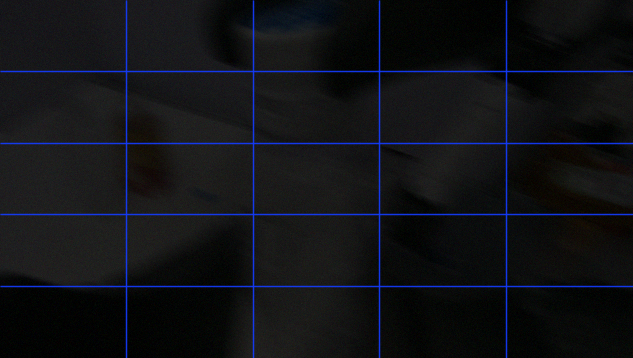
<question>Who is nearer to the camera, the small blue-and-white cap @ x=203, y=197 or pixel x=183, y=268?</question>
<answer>pixel x=183, y=268</answer>
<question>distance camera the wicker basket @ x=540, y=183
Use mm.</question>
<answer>801 millimeters</answer>
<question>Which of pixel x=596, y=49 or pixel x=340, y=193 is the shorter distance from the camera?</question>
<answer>pixel x=340, y=193</answer>
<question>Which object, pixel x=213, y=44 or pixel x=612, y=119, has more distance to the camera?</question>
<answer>pixel x=612, y=119</answer>
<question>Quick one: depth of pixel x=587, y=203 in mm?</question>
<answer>765 millimeters</answer>
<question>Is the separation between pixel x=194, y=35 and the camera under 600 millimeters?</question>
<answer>nope</answer>
